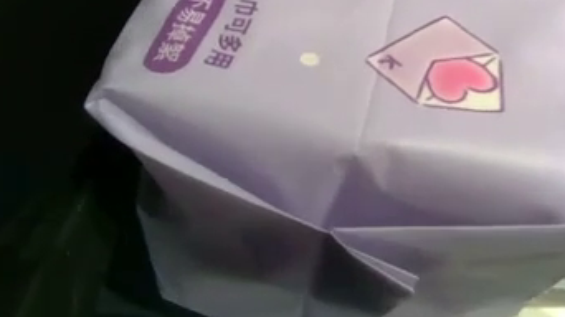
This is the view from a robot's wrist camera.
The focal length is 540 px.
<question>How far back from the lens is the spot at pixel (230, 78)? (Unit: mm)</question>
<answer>87 millimetres.</answer>
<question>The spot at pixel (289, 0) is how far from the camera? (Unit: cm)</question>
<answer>9.7 centimetres.</answer>
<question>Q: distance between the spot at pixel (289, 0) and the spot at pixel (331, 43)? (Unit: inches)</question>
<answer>0.5 inches.</answer>
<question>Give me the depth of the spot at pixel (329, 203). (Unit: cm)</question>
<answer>8.1 centimetres.</answer>
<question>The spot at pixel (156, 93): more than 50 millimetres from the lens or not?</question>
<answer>Yes.</answer>
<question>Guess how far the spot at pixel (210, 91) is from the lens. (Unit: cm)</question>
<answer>8.5 centimetres.</answer>
